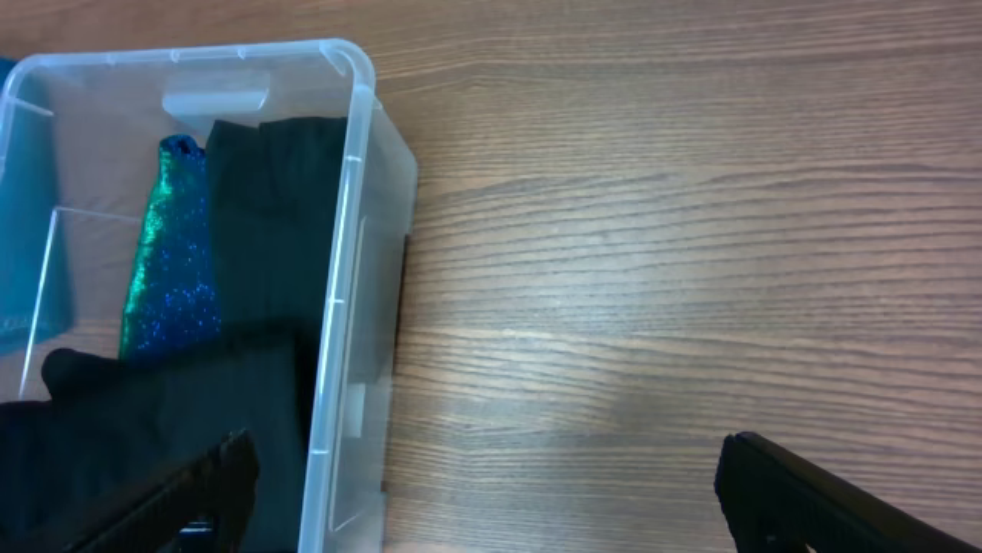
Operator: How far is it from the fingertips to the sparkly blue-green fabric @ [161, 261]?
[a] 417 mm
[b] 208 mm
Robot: a
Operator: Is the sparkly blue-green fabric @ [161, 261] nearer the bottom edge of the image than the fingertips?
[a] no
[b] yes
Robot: a
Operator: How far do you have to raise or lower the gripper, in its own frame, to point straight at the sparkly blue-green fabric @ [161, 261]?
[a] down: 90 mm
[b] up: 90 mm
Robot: a
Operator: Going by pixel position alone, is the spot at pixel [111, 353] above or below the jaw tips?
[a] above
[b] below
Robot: a
